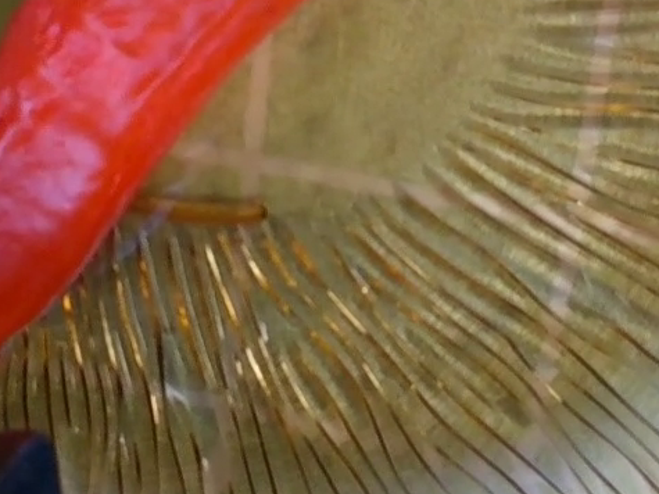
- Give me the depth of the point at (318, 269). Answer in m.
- Approximately 0.18 meters.
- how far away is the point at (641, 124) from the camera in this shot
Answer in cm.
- Approximately 17 centimeters.
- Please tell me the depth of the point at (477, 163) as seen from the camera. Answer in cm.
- Approximately 17 centimeters.
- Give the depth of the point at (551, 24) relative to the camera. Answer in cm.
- Approximately 17 centimeters.
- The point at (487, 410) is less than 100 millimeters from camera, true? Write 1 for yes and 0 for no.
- 0
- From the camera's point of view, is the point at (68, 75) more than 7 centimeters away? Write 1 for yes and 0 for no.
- 1
